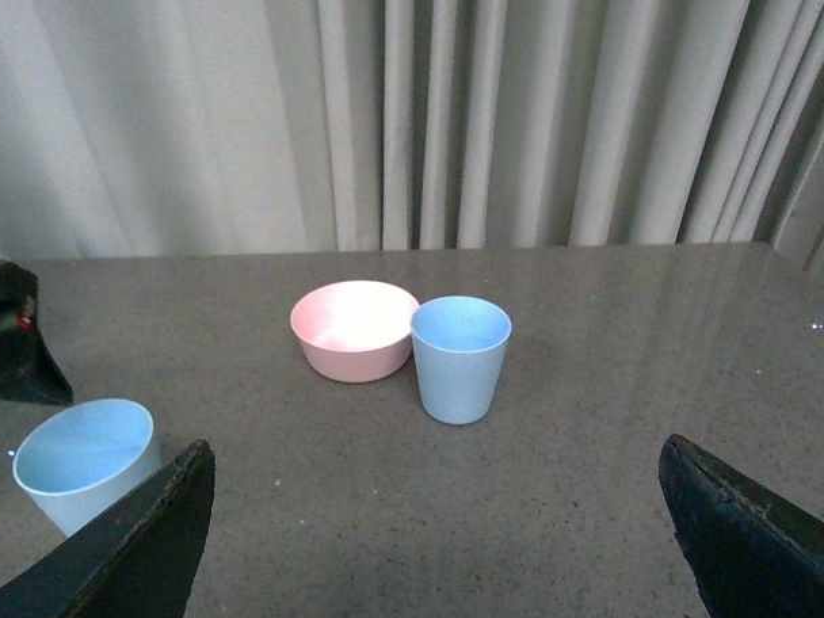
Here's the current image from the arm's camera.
Seen from the gripper's frame, the fingertips reach the cup seen at (87, 454) by moving 0.212 m to the left, 0.181 m down and 0.192 m forward.
